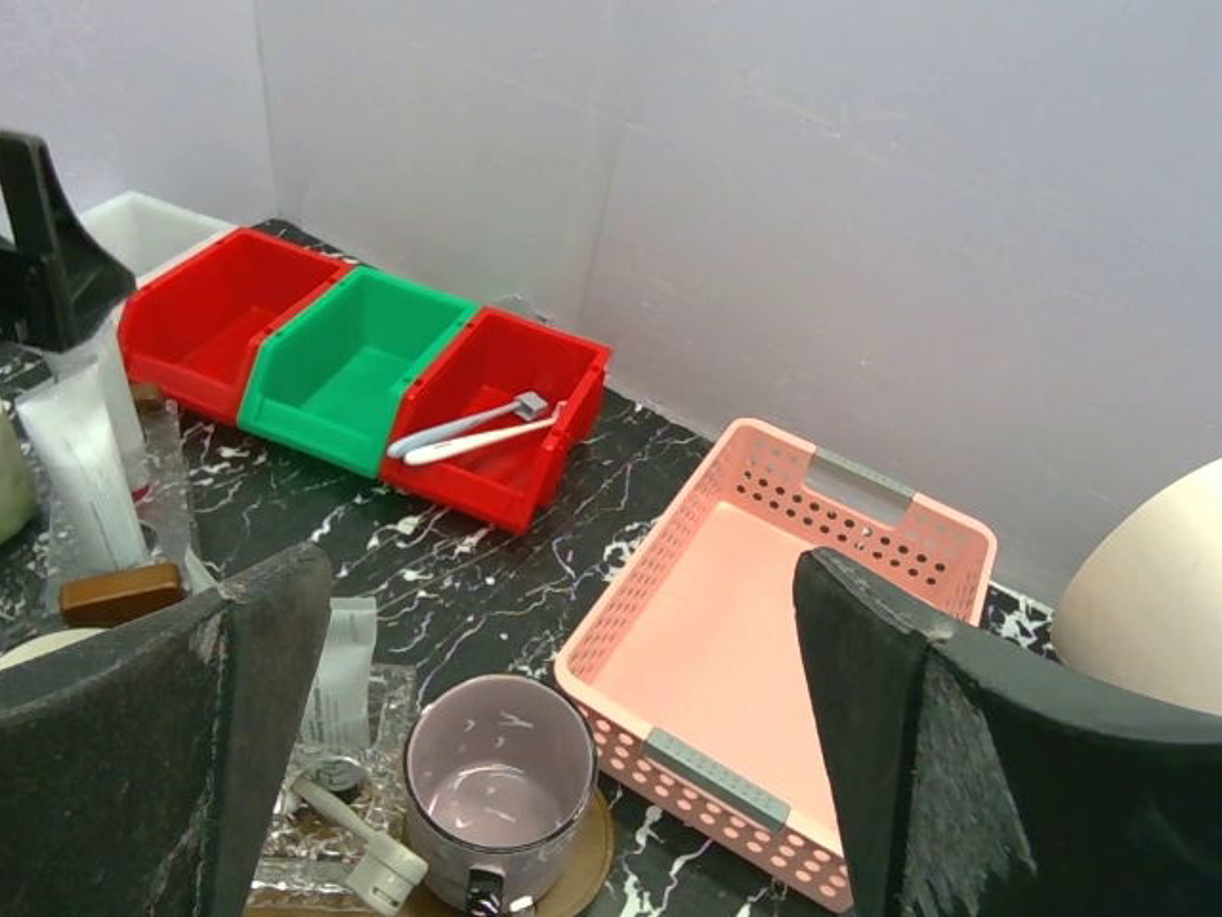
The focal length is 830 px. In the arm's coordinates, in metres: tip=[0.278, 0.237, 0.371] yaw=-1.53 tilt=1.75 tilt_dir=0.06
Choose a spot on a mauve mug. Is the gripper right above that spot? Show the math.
Mauve mug: at (501, 768)
Where the gripper would land: below the picture
Offset right in the picture ≈ -0.003 m
Offset up in the picture ≈ 0.134 m
Picture right, in the arm's axes = (cos(yaw), sin(yaw)) = (cos(-1.53), sin(-1.53)) = (0.041, -0.999)
Picture up, in the arm's axes = (-sin(yaw), cos(yaw)) = (0.999, 0.041)
Move = offset right × picture right + offset up × picture up = -0.003 × (0.041, -0.999) + 0.134 × (0.999, 0.041) = (0.134, 0.008) m
Goal = tip + move = (0.278, 0.237) + (0.134, 0.008) = (0.412, 0.245) m
Length of the move = √(0.134² + 0.008²) = 0.134 m
Lined up (within 0.02 m)? 0.134 ≥ 0.02, so no
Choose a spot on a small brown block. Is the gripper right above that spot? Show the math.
Small brown block: at (107, 600)
Where the gripper would land: below the picture
Offset right in the picture ≈ -0.223 m
Offset up in the picture ≈ 0.197 m
Picture right, in the arm's axes = (cos(yaw), sin(yaw)) = (cos(-1.53), sin(-1.53)) = (0.041, -0.999)
Picture up, in the arm's axes = (-sin(yaw), cos(yaw)) = (0.999, 0.041)
Move = offset right × picture right + offset up × picture up = -0.223 × (0.041, -0.999) + 0.197 × (0.999, 0.041) = (0.188, 0.231) m
Goal = tip + move = (0.278, 0.237) + (0.188, 0.231) = (0.466, 0.468) m
Length of the move = √(0.188² + 0.231²) = 0.298 m
Lined up (within 0.02 m)? 0.298 ≥ 0.02, so no
